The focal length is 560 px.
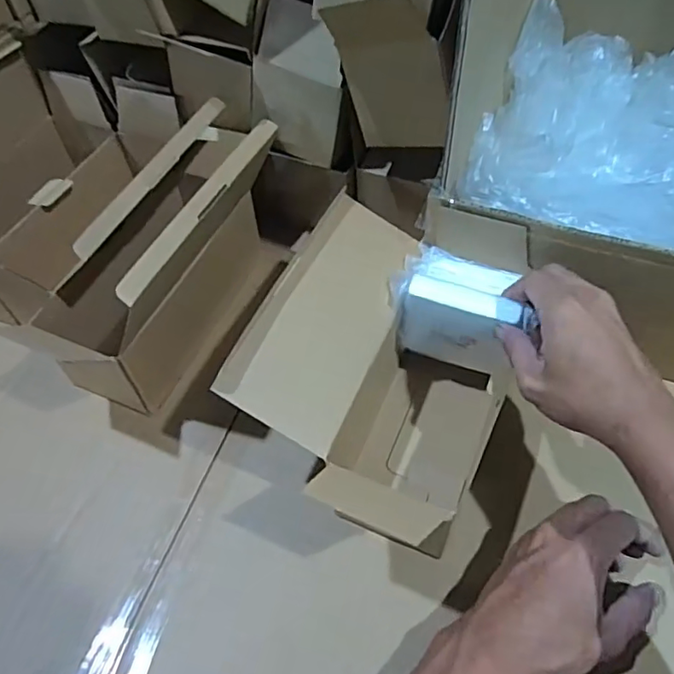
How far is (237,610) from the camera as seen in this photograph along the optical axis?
0.419 meters

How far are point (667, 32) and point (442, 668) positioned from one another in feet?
1.960

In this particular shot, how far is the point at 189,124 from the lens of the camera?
0.492 metres

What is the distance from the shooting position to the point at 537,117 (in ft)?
1.591

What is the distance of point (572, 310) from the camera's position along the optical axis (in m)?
0.345

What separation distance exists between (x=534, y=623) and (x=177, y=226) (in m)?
0.344

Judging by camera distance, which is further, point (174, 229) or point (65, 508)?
point (65, 508)

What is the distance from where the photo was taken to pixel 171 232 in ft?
1.277

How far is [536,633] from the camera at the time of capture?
0.348m

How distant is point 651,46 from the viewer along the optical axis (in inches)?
21.42

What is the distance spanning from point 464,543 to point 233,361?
22.2cm

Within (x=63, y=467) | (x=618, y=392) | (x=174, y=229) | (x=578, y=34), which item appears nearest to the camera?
(x=618, y=392)

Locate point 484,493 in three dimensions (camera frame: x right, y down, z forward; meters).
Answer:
(0.118, 0.123, 0.458)

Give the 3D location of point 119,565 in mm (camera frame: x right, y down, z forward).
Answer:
(-164, 171, 443)

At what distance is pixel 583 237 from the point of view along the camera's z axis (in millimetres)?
414

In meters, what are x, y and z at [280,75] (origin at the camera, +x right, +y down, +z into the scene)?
(-0.052, -0.242, 0.495)

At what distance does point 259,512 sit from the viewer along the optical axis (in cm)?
45.7

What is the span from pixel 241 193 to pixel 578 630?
43.0 cm

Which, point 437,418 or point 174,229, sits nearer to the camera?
point 174,229

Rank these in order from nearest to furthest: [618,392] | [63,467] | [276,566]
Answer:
[618,392] < [276,566] < [63,467]

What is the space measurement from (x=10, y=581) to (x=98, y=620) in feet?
0.252

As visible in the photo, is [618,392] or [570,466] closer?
[618,392]

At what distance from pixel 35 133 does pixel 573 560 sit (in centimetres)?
67.3
